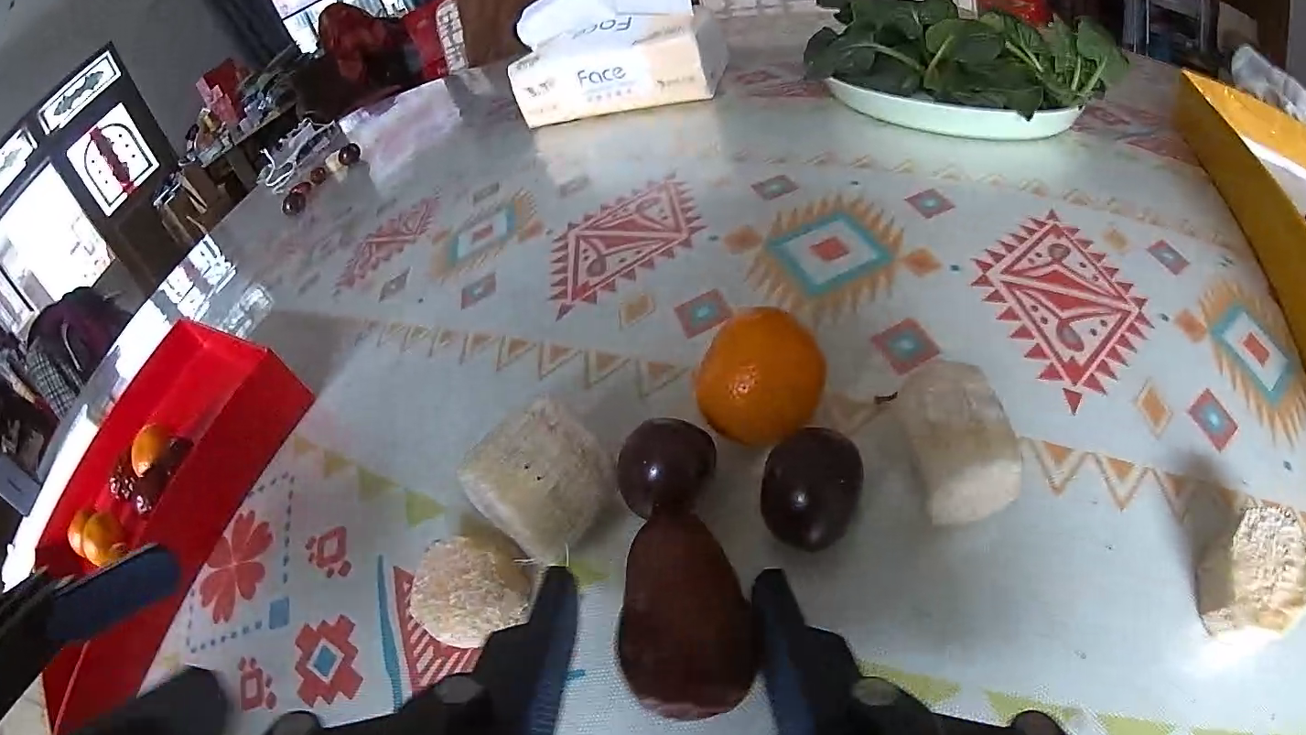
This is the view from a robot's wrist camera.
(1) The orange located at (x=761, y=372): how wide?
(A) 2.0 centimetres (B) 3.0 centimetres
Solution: B
